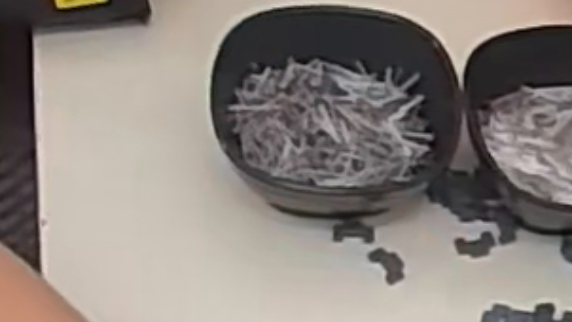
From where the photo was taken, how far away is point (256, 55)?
553 mm

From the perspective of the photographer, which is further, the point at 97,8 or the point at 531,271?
the point at 97,8

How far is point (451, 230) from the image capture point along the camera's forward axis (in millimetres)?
535

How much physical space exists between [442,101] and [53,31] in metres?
0.191

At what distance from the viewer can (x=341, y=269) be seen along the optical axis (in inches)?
20.63

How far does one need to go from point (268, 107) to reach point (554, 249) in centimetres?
14.4

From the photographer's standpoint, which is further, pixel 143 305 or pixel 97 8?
pixel 97 8

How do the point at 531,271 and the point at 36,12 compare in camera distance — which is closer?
the point at 531,271

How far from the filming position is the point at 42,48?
0.595 m

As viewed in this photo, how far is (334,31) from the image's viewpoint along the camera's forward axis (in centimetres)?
55.8

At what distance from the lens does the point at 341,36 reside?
1.834ft

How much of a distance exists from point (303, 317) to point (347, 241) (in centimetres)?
4.0

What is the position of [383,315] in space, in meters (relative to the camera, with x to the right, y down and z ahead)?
(0.042, 0.066, 0.510)

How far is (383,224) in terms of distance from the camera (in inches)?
21.04

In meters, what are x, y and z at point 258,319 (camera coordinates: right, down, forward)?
(-0.012, 0.068, 0.514)

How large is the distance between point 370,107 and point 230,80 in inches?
2.54

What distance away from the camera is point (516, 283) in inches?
20.24

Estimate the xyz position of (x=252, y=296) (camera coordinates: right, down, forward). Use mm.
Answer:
(-14, 59, 521)

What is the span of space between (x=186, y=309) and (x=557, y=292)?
16.1 cm

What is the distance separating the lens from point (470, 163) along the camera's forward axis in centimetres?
54.6
